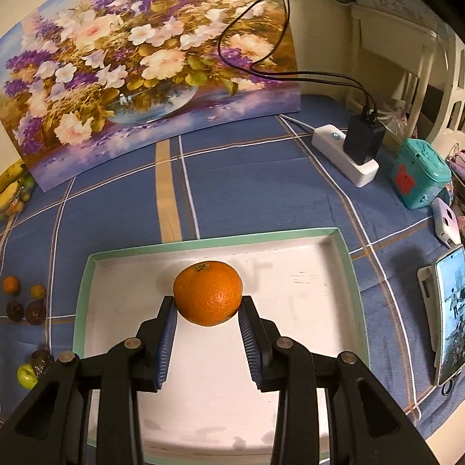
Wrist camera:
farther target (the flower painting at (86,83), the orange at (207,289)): the flower painting
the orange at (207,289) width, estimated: 3.5cm
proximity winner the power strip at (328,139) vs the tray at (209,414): the tray
